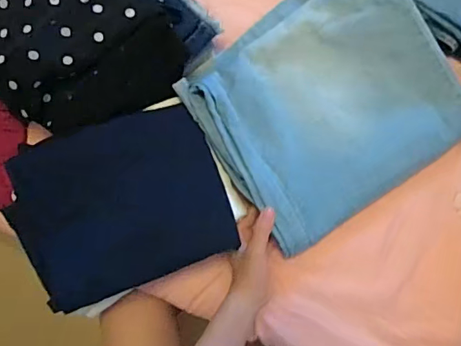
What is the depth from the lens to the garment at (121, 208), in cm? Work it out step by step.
Edges: (20, 244), (216, 164)
Real size parallel to the image plane ≈ 23.4 cm
Size in pixels = sqrt((216 - 20)^2 + (244 - 164)^2) = 212 px
Focal length ≈ 460 px
Depth = focal length * real size / size in pixels = 460 * 23.4 / 212 = 50.8 cm
